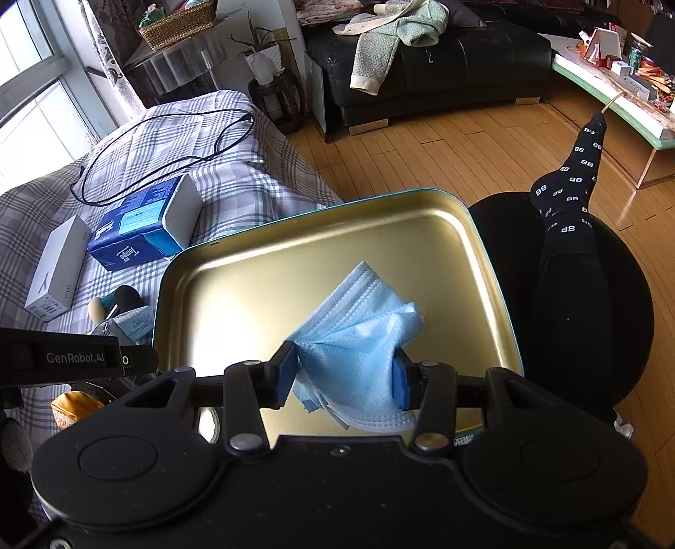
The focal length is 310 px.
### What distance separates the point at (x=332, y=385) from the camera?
13.0 centimeters

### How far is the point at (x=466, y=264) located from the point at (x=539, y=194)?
27.9 centimeters

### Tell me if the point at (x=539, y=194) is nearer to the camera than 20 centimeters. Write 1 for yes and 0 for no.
0

